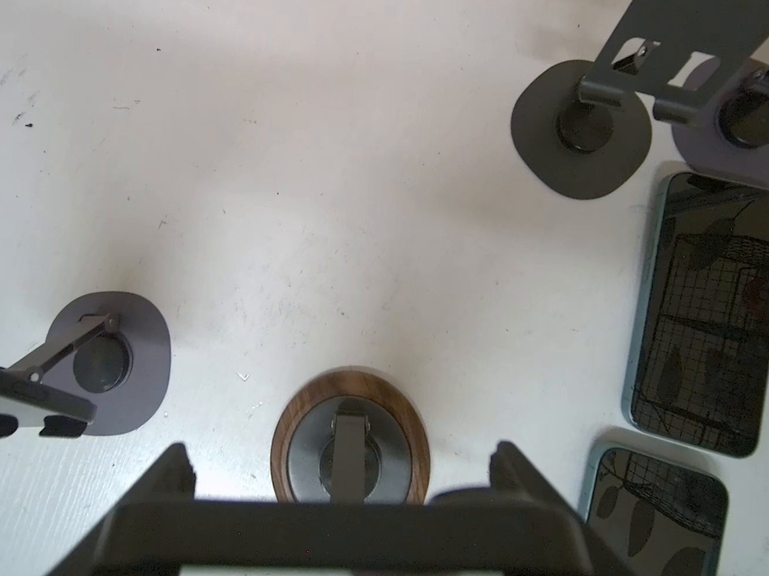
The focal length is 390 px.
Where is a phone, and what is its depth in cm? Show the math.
Location: (699, 359)
Endpoints: (686, 442), (729, 181)
Apparent size = √((729 − 686)² + (442 − 181)²) = 265 px
True size ≈ 14.7 cm
Distance = focal length × true size ÷ apparent size = 390 × 14.7 ÷ 265 = 21.6 cm
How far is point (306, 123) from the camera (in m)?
0.261
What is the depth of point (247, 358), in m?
0.244
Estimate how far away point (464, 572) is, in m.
0.066
